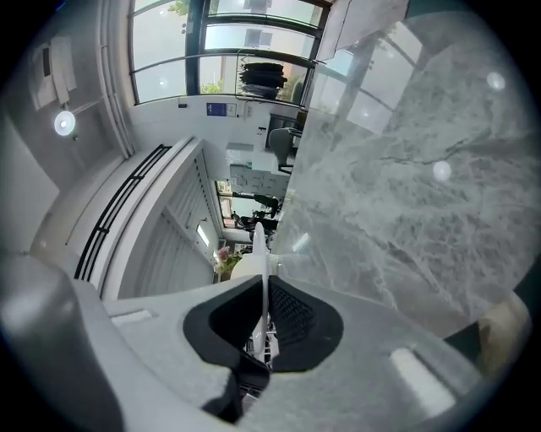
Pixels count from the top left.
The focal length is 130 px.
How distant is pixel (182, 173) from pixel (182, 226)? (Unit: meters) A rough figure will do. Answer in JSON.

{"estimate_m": 1.16}

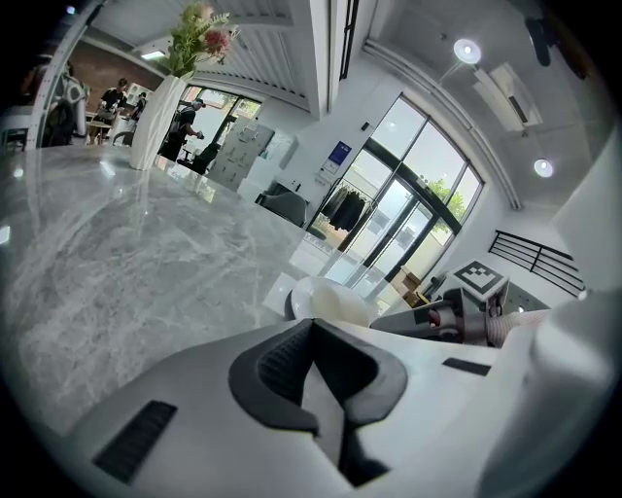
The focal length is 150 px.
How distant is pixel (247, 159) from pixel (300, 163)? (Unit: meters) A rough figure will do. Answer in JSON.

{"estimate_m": 1.08}

